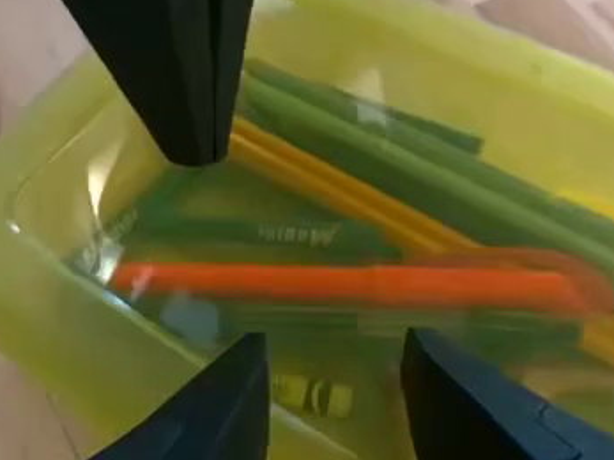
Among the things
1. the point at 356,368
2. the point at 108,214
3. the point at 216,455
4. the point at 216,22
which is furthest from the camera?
the point at 108,214

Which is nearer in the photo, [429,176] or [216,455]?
[216,455]

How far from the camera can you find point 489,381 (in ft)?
0.27

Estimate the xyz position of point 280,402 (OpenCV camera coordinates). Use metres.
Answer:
(-0.007, 0.048, 0.157)

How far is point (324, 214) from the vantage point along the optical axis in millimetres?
185

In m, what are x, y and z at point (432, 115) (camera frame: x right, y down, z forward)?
(0.043, -0.039, 0.203)

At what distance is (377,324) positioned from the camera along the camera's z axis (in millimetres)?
166

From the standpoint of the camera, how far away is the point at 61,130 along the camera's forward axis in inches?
7.23

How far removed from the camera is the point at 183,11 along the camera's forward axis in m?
0.11

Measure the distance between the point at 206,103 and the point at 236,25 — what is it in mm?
18

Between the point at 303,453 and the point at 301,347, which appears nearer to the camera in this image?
the point at 303,453

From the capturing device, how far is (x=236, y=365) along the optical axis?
88 millimetres

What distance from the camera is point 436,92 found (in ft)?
0.68

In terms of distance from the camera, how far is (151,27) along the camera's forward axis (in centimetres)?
11.0

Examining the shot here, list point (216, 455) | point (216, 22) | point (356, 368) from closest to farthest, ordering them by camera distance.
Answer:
point (216, 455) < point (216, 22) < point (356, 368)

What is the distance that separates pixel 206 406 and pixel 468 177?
0.450ft

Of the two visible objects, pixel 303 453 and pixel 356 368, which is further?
pixel 356 368

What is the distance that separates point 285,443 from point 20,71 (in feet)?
0.57

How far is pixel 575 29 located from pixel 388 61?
0.08 meters

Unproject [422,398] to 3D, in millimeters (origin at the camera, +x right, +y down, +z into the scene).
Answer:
(18, 27, 91)

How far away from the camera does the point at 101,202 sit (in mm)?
186

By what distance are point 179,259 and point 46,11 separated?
0.13 m

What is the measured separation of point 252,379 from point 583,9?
223mm
